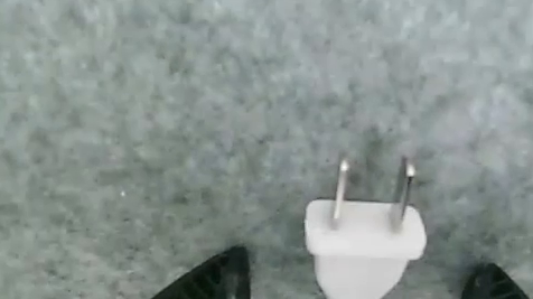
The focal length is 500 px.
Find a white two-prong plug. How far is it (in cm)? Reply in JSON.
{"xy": [364, 237], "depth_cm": 10.2}
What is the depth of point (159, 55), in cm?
9.9
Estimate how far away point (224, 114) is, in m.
0.10
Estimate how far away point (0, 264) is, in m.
0.12
